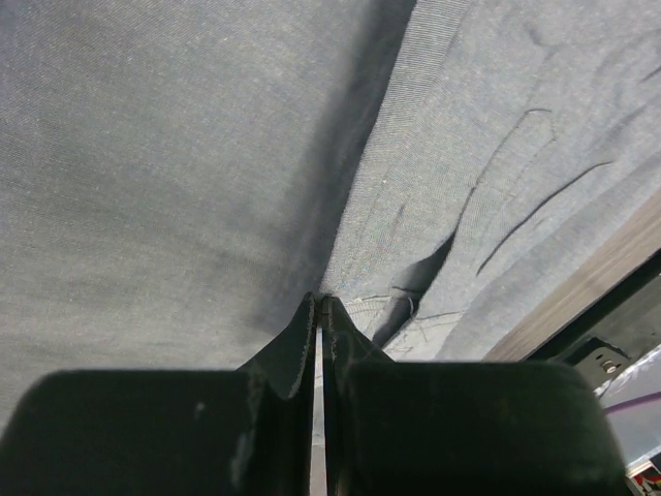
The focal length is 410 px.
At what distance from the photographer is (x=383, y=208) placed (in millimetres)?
152

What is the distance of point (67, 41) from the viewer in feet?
0.335

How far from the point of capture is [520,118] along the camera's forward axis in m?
0.152

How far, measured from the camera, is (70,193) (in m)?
0.126

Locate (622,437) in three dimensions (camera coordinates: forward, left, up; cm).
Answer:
(50.5, -36.6, -23.6)

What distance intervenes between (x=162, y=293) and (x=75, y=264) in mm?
32

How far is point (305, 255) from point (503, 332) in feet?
0.465

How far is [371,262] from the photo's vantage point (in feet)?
0.549

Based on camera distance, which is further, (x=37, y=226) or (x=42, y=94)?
(x=37, y=226)

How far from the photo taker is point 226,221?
14.9cm

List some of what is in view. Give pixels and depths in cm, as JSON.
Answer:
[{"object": "grey cloth", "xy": [155, 155], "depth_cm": 12.6}]

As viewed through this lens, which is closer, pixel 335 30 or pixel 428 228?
pixel 335 30

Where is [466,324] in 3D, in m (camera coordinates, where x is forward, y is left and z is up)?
(0.235, -0.078, -0.043)

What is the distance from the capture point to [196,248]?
0.152m

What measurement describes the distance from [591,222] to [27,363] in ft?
0.861

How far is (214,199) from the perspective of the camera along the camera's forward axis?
0.141 metres

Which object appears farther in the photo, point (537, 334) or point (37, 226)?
point (537, 334)

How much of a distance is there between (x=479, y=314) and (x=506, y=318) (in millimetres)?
18
